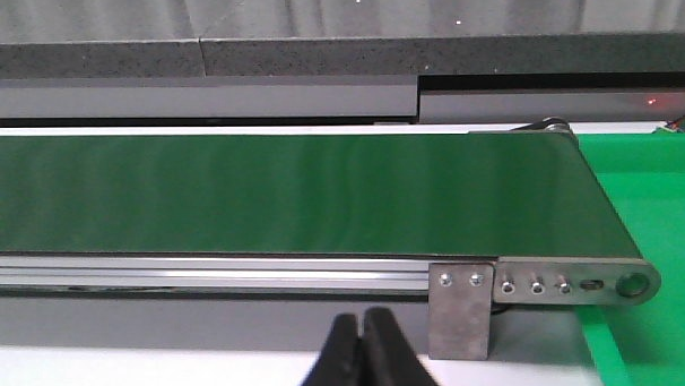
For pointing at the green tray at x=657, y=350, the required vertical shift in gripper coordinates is down.
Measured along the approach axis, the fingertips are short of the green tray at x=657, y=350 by 17.2 centimetres.
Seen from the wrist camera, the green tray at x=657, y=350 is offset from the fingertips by 16.5 centimetres to the right.
